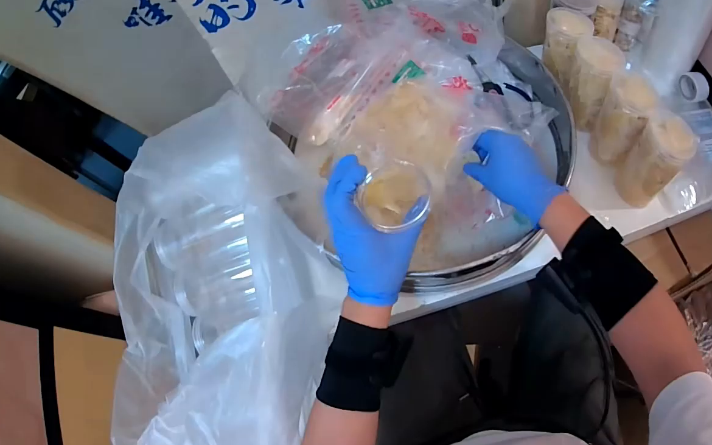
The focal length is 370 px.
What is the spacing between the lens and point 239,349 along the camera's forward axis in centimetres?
33.7

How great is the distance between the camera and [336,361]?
1.253 feet

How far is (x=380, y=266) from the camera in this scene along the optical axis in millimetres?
365

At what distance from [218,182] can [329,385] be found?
0.848 ft

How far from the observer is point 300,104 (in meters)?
0.59

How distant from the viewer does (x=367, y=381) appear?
36.2 centimetres

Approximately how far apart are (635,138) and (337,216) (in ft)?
1.38

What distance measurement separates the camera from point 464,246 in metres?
0.50

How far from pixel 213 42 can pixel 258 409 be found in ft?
2.32

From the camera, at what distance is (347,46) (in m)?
0.59

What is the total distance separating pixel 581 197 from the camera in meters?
0.48

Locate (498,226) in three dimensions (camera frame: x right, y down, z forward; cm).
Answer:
(19.8, 0.3, 49.8)

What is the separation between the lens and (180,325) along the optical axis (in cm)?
47.9

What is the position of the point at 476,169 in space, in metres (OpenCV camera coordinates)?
(0.150, -0.069, 0.452)

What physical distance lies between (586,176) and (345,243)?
387mm

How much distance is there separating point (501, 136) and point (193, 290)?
0.47 m

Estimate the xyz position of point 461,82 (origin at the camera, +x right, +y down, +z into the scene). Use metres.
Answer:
(0.174, -0.240, 0.584)

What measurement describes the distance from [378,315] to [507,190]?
7.93 inches
